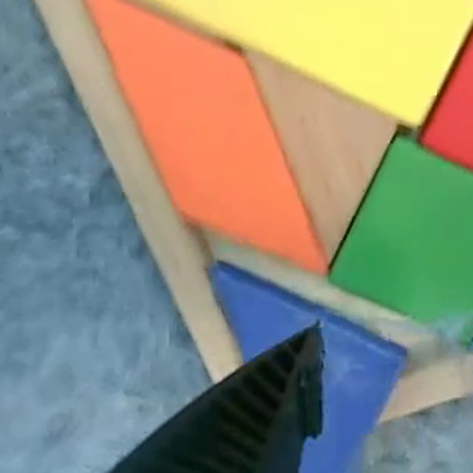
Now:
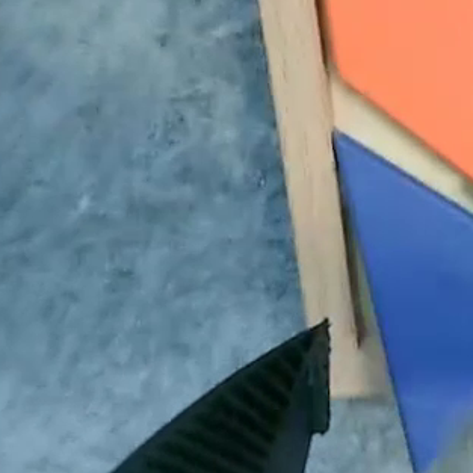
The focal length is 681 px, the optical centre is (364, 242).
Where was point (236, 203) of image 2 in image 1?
[52, 240]
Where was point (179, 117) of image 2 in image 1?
out of view
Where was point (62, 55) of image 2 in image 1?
out of view
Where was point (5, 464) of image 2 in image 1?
out of view
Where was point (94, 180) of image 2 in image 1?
out of view
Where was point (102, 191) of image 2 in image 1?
out of view
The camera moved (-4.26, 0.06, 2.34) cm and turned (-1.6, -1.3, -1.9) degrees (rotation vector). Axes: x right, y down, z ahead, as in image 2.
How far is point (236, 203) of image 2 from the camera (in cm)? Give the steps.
Match in image 1: (52, 240)
Lens distortion: small
With the camera's turn undone = (52, 240) rotated by (1.6, 1.3, 1.9) degrees = (71, 211)
Parallax in x = 71 - 236 = -165 px
Pixels from centre = 71 - 364 = -293 px
Depth = (focal length × move right - pixels from centre × move ahead) / parallax = (681 × (-4.26) - (-293) × 2.34) / (-165) = (-2901.06 - (-685.62)) / (-165) = -2215.44 / (-165) = 13.4 cm
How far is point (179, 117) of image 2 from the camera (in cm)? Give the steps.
Match in image 1: out of view, so can't triangulate
Estimated depth ≈ 13.1 cm
